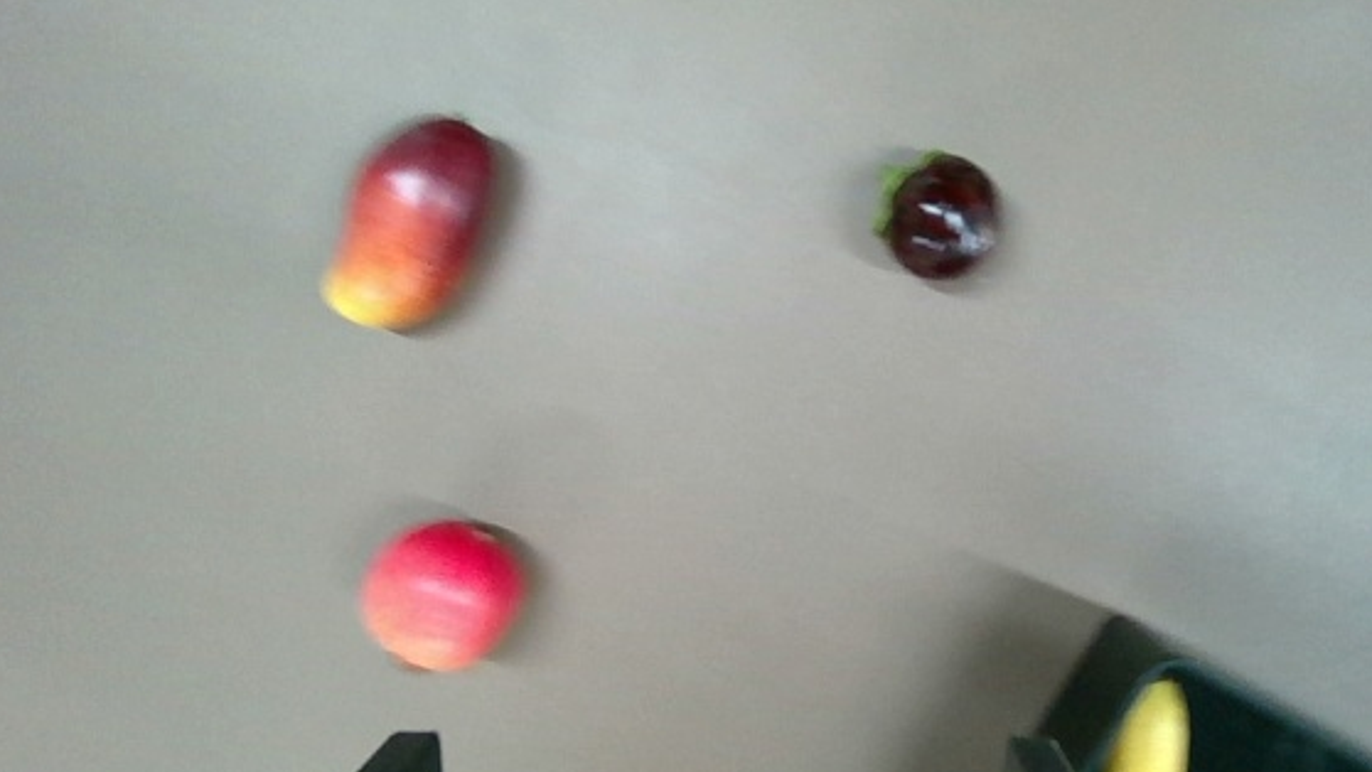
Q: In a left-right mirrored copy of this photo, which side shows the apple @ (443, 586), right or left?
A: Right
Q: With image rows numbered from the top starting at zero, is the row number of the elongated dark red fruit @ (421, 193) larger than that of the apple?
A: No
